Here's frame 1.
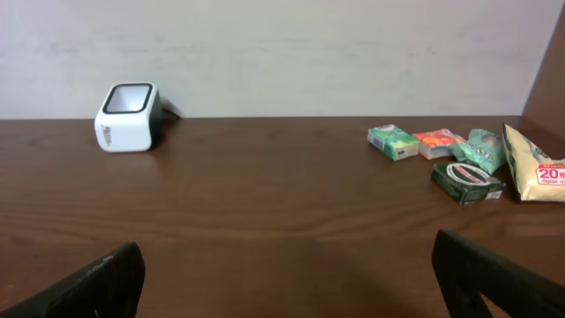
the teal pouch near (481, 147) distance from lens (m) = 0.434
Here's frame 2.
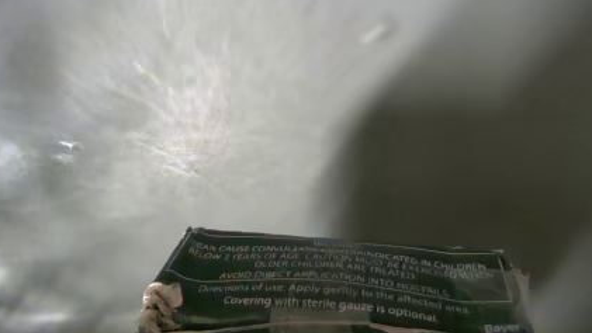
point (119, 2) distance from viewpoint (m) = 0.131
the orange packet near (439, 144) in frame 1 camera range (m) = 0.462
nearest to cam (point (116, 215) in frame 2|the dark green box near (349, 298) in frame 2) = dark green box near (349, 298) in frame 2
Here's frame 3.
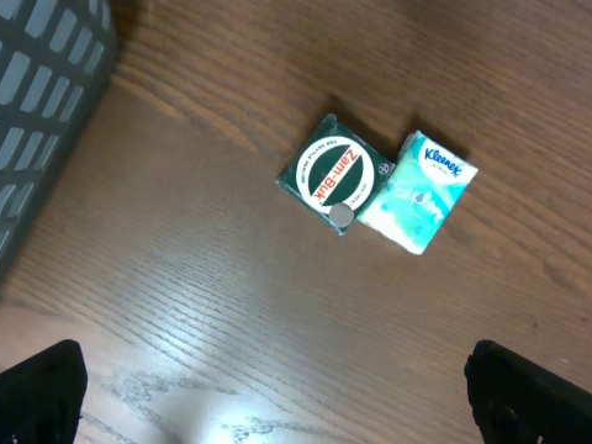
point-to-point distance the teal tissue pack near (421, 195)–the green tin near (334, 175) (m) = 0.061
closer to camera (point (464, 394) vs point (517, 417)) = point (517, 417)
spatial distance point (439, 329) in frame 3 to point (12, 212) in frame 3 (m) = 0.322
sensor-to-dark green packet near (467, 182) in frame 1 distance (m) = 0.378
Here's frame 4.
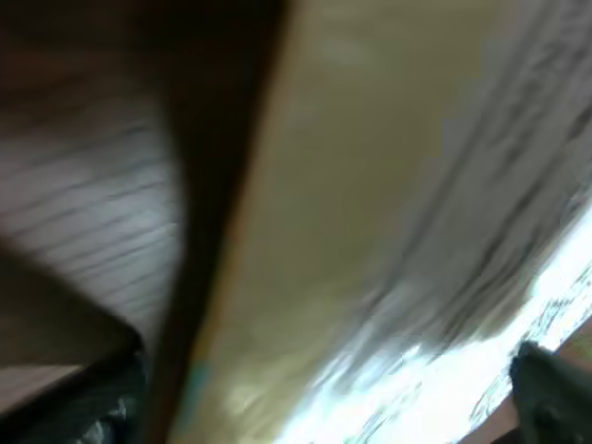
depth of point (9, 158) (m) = 0.063
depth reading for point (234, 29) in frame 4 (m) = 0.063
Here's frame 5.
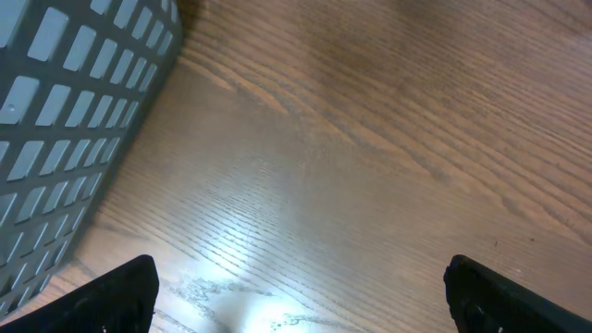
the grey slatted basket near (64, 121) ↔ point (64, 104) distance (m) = 0.012
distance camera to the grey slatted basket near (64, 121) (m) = 0.186
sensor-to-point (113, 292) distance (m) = 0.078
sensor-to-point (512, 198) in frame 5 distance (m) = 0.312
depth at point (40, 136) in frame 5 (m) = 0.175
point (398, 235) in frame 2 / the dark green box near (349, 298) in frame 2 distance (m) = 0.078
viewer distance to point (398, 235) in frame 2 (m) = 0.146
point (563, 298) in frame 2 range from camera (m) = 0.147
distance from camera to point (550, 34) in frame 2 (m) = 0.121
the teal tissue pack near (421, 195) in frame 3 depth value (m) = 0.285
